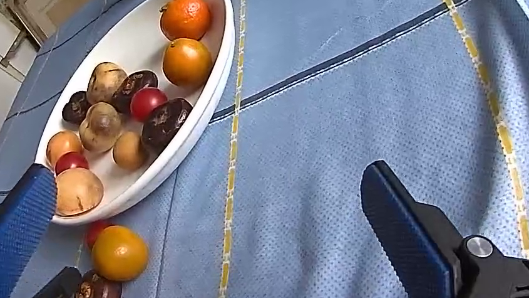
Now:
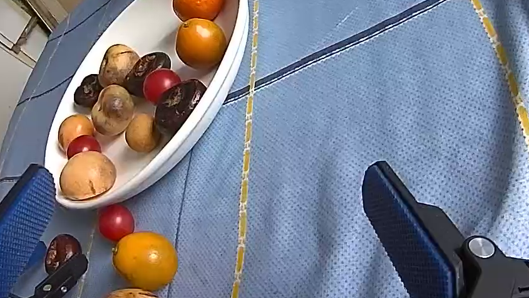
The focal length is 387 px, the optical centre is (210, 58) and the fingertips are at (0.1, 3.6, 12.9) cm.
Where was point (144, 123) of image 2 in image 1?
[131, 141]
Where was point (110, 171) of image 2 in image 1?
[97, 188]
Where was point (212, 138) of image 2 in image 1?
[198, 157]
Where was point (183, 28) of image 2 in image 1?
[170, 47]
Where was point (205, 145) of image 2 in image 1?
[191, 163]
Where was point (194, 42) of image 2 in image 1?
[180, 61]
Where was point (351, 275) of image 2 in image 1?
[334, 291]
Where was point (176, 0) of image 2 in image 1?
[163, 19]
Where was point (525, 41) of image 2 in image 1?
[507, 61]
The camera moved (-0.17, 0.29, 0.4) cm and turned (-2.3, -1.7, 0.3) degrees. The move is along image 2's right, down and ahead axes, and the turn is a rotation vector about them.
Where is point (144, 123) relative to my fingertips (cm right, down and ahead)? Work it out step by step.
Match in image 1: (131, 141)
Lens distortion: small
With the camera's turn undone = (131, 141) rotated by (2.3, 1.7, -0.3) degrees = (144, 125)
Shift in y = 125 - 123 = 2 px, too small to triangulate
Depth by eye ≈ 27.6 cm
Right of the camera = (x - centre x) · depth / focal length = (144 - 210) · 27.6 / 387 = -4.7 cm
Down from the camera = (y - centre y) · depth / focal length = (123 - 58) · 27.6 / 387 = 4.6 cm
Offset = (right, down, depth) - fingertips = (-4.7, 4.6, 27.6) - (0.1, 3.6, 12.9) = (-4.8, 1.0, 14.7) cm
Between the fingers? no
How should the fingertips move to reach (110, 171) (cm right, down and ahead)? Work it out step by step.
Match in image 1: (97, 188)
Lens distortion: too large to triangulate
Depth by eye ≈ 28.3 cm
Right of the camera ≈ -7.7 cm
Down from the camera ≈ 8.7 cm
Offset = (right, down, depth) - fingertips = (-7.7, 8.7, 28.3) - (0.1, 3.6, 12.9) = (-7.8, 5.1, 15.4) cm
Between the fingers? no
